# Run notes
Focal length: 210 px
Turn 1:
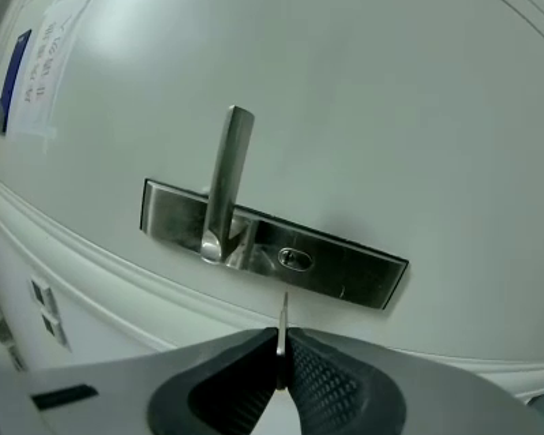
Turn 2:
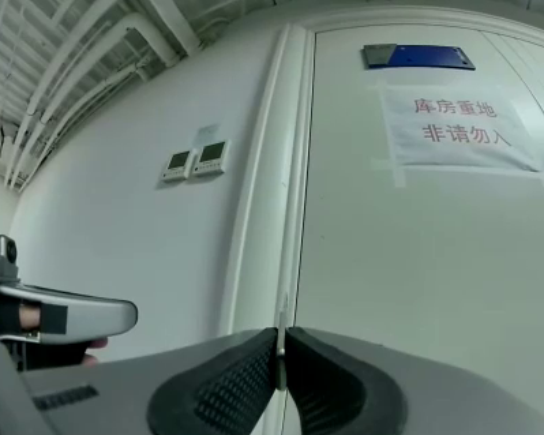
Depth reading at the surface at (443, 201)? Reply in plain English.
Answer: That's 0.257 m.
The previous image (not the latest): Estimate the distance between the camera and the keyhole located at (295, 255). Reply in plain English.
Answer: Its depth is about 0.212 m.
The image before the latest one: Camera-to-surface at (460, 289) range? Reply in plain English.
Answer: Roughly 0.193 m from the viewpoint.
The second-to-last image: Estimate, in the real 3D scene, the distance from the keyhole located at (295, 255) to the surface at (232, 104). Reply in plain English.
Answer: They're about 0.174 m apart.
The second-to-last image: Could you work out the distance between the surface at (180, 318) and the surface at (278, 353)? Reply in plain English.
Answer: 0.220 m
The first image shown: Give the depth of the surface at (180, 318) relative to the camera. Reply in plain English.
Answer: 0.254 m.
